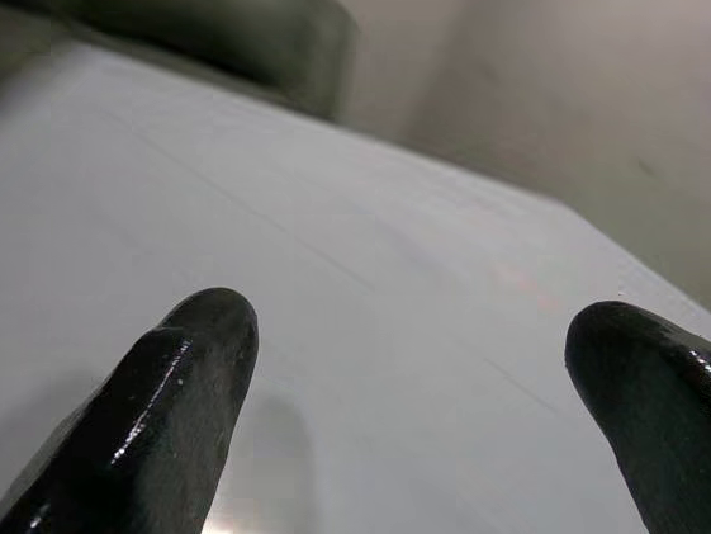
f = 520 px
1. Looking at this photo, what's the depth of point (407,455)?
221 mm
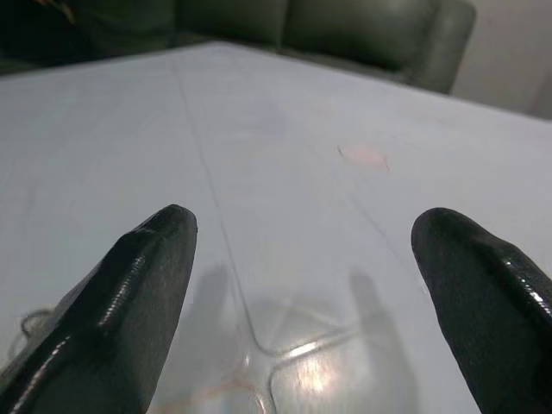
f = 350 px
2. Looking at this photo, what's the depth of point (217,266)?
191 mm
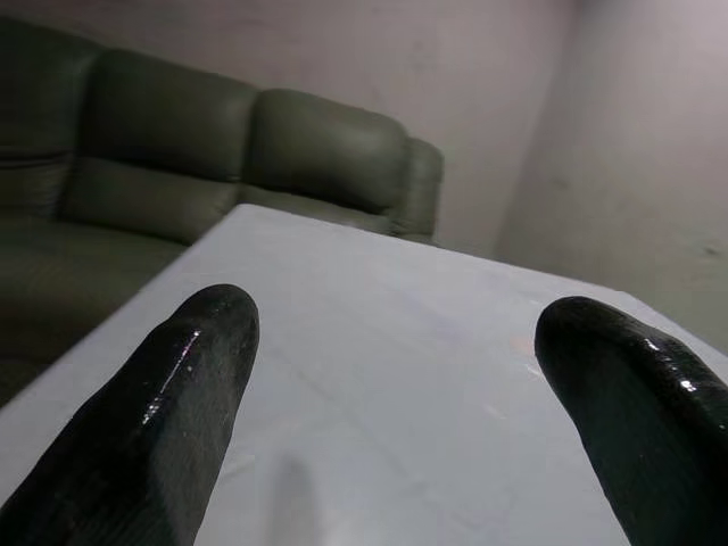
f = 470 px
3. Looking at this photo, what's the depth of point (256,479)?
231 mm
